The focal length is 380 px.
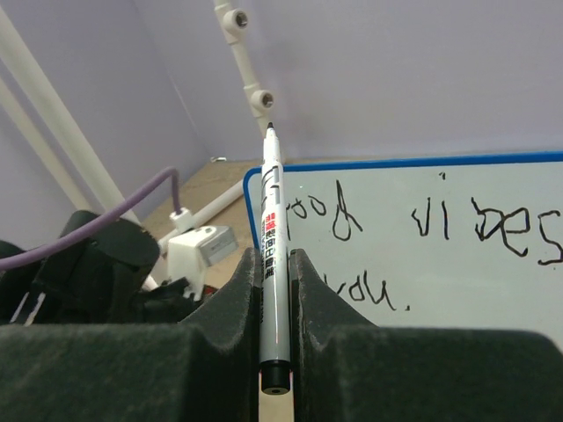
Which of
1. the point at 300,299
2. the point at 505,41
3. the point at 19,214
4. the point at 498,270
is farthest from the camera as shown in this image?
the point at 19,214

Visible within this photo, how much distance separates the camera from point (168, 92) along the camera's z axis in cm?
95.1

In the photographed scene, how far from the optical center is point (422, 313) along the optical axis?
30.6 centimetres

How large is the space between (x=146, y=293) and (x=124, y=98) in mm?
649

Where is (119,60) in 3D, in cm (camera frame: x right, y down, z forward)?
(-35.9, -33.4, 84.5)

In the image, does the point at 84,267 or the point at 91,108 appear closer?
the point at 84,267

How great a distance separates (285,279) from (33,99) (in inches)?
14.58

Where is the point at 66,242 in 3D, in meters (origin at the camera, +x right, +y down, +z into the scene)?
(-0.146, 0.021, 0.257)

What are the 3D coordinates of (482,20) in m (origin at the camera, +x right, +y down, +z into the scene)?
(0.292, -0.277, 0.553)

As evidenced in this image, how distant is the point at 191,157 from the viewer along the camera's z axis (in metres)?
1.01

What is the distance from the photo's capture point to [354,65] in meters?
0.69

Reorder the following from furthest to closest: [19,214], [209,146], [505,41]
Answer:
[209,146]
[19,214]
[505,41]

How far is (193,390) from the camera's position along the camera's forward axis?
0.115 ft

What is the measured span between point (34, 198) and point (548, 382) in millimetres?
847

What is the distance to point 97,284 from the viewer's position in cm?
27.0

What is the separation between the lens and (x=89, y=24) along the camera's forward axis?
0.79 m

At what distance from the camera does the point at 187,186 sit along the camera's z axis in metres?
0.94

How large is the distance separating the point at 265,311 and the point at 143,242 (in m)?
0.21

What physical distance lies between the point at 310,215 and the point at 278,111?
0.56 m

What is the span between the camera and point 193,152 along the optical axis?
3.341 ft

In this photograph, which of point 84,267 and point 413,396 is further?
point 84,267

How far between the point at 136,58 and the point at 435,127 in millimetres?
671

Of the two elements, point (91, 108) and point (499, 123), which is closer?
point (499, 123)
